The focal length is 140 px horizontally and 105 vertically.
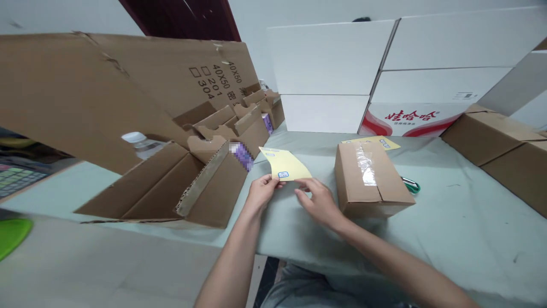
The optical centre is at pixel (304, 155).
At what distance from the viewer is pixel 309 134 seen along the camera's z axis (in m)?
0.684

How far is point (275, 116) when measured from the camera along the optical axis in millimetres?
682

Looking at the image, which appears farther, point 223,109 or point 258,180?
point 223,109

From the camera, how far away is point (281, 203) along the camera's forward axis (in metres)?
0.358

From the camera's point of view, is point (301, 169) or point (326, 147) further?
point (326, 147)

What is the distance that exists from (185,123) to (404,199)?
1.852 feet

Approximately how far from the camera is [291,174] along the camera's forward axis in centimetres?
37.5

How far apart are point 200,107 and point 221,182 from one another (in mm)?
320

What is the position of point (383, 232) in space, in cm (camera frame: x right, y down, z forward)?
(17.8, 23.3, 30.6)

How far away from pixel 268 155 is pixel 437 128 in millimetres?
702

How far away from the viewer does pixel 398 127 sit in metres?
0.586

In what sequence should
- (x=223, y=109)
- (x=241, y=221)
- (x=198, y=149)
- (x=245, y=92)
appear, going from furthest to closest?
(x=245, y=92) > (x=223, y=109) > (x=198, y=149) > (x=241, y=221)

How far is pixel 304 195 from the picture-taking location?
0.268 m

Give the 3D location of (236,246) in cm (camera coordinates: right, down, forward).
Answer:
(-12.1, 21.5, 23.8)

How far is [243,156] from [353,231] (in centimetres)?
39.9

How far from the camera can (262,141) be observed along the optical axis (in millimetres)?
599

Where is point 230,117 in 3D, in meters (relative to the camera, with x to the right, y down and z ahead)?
(-0.293, -0.190, 0.533)

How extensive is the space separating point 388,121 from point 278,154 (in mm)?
488

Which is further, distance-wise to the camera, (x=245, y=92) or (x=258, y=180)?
(x=245, y=92)

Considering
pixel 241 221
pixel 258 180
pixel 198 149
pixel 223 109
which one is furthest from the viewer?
pixel 223 109

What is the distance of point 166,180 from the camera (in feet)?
1.004

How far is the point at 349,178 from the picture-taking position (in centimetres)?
27.7

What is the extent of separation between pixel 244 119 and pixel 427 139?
746 mm
